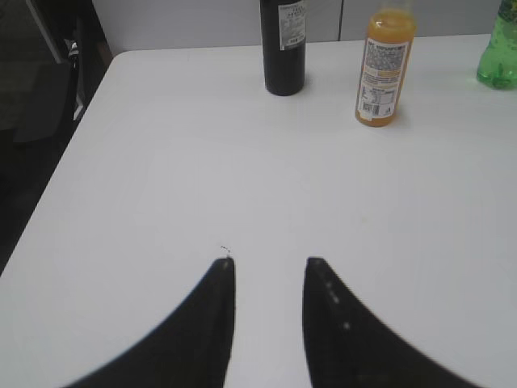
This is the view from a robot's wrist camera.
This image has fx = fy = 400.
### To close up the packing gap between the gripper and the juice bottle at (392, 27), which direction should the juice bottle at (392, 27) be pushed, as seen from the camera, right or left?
Left

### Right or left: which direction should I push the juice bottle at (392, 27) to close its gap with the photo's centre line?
Left

